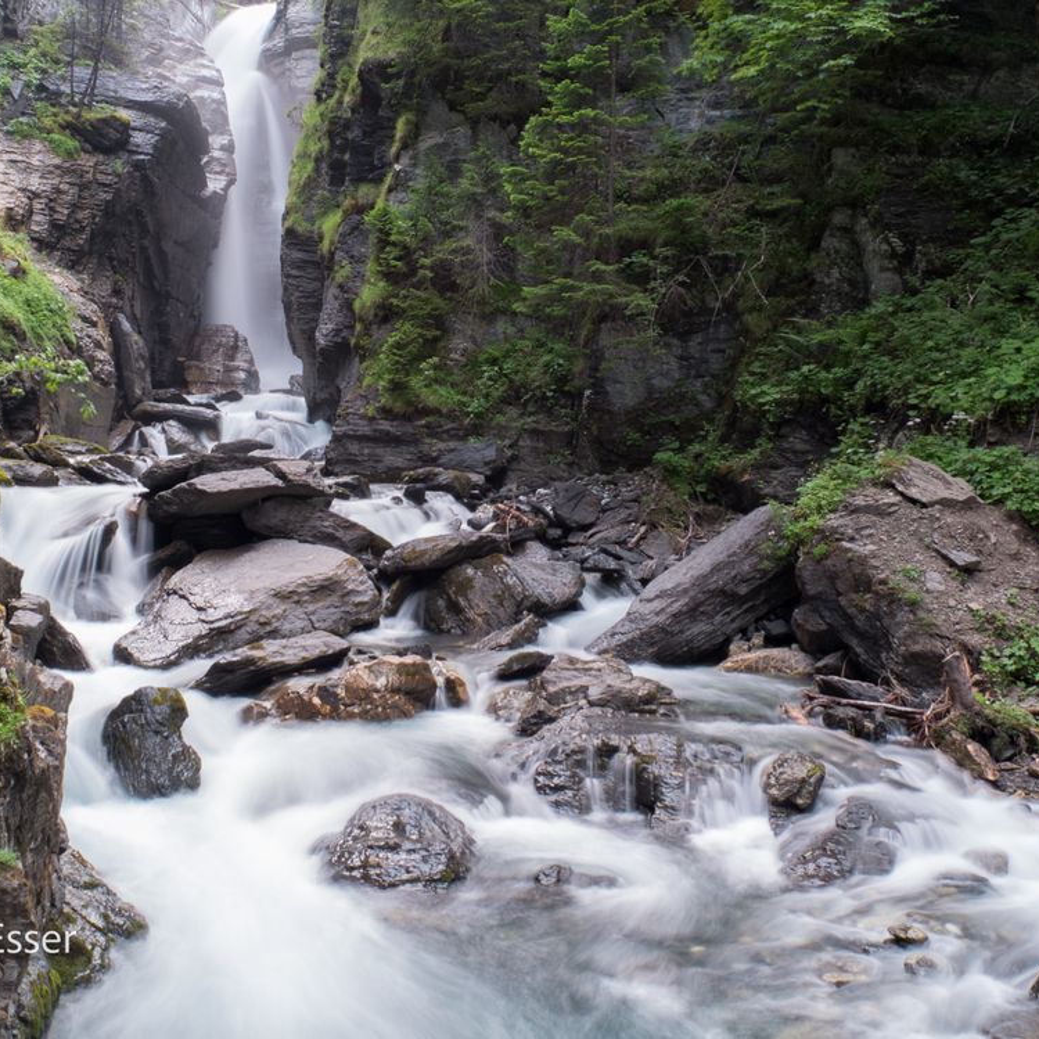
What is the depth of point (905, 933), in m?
5.262
